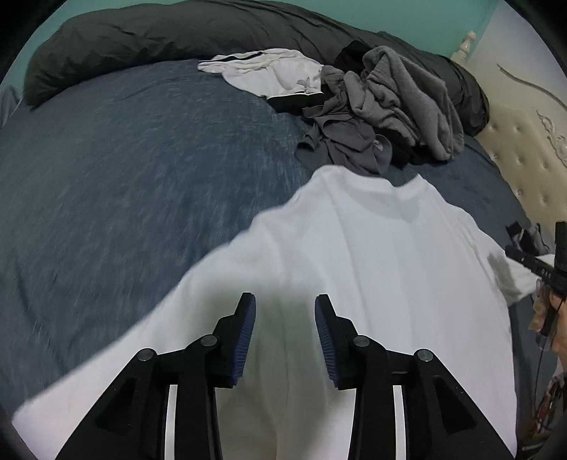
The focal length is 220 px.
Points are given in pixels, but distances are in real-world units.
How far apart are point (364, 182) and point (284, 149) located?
0.098m

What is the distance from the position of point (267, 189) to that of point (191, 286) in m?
0.113

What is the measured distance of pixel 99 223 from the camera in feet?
0.444

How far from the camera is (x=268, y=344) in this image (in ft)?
0.409

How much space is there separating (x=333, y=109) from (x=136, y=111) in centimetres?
28.4

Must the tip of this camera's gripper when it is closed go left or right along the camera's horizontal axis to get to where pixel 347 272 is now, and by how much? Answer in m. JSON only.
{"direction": "right", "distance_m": 0.048}

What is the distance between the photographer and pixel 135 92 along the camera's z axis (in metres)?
0.237

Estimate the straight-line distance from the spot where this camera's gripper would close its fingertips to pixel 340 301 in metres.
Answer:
0.045

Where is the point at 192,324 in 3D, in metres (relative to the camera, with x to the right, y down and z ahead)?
(-0.055, 0.053, 0.116)

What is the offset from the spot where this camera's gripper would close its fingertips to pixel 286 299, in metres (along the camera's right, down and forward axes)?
(0.001, 0.006, 0.011)

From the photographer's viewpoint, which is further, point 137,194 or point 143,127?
point 143,127

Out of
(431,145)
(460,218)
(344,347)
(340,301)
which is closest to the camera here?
(344,347)

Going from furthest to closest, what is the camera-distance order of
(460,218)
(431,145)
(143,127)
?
(431,145) > (460,218) > (143,127)

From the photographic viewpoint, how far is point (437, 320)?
158mm

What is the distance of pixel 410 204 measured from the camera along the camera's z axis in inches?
9.16

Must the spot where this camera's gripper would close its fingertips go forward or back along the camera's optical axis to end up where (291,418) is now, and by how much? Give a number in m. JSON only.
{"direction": "back", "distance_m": 0.030}

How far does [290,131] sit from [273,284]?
205 millimetres

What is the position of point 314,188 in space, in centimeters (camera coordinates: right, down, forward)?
(2.8, -4.6, 19.8)

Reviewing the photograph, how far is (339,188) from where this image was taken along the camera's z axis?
0.209 m

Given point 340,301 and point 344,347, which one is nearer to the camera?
point 344,347

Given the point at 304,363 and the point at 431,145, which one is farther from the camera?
the point at 431,145

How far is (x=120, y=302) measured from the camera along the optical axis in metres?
0.116

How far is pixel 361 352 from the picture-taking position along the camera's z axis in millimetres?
62

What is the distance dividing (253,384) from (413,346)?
0.428 feet

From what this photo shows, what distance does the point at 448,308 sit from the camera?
16.7cm

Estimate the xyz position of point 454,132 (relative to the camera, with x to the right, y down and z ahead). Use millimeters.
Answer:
(365, -227, 323)

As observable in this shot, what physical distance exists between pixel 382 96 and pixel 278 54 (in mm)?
244
